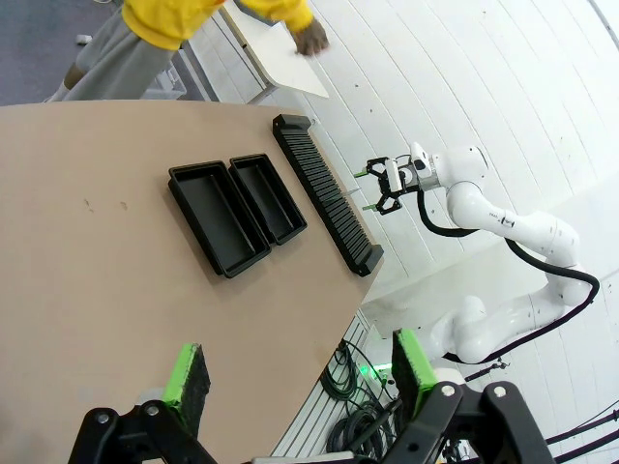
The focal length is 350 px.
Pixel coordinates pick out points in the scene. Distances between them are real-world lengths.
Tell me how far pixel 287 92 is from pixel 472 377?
86.86 inches

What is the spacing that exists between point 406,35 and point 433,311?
1689 millimetres

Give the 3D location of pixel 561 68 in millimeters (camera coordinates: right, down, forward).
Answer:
(1438, -959, 1443)

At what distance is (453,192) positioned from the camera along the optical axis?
30.83 inches

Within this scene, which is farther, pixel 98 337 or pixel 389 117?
pixel 389 117

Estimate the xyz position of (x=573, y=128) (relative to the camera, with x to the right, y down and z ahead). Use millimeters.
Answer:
(1485, -610, 1492)

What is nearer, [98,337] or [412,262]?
[98,337]

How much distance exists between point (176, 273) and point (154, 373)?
14.8cm

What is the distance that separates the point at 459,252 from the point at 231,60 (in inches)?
78.96

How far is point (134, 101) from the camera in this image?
1.720ft

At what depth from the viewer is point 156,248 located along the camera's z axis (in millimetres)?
450

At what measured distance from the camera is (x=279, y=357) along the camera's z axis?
1.821 ft

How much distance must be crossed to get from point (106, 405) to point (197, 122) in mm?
539

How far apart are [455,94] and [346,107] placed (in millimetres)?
659

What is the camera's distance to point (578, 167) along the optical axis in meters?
1.521

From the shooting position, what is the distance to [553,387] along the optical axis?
184.7 cm

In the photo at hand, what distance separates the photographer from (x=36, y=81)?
1222mm

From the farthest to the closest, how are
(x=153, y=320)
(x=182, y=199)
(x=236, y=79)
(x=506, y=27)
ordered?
(x=236, y=79)
(x=506, y=27)
(x=182, y=199)
(x=153, y=320)

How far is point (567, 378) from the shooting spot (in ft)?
5.887

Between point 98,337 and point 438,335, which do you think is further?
point 438,335

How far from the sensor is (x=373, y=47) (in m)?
1.860

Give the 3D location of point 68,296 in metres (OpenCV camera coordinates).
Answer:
(-0.264, 0.065, 0.317)

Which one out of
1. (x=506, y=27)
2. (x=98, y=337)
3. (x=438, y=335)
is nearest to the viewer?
(x=98, y=337)
